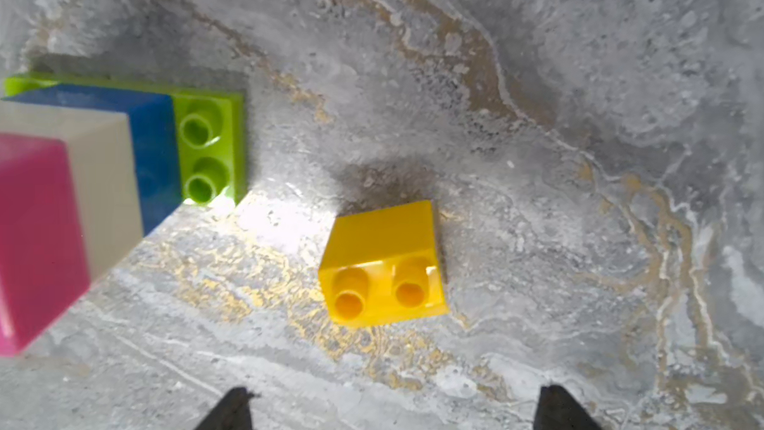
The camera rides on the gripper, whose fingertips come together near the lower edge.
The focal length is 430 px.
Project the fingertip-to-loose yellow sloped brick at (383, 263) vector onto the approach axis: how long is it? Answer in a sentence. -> The remaining forward travel before the fingers are even with the loose yellow sloped brick at (383, 263) is 2.7 cm.
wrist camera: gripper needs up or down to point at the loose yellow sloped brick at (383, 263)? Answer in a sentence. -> To line up on the loose yellow sloped brick at (383, 263), the camera view shows the gripper should go up.
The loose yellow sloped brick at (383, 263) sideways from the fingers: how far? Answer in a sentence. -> The sideways correction needed to align the end effector with the loose yellow sloped brick at (383, 263) is 0.5 cm left.
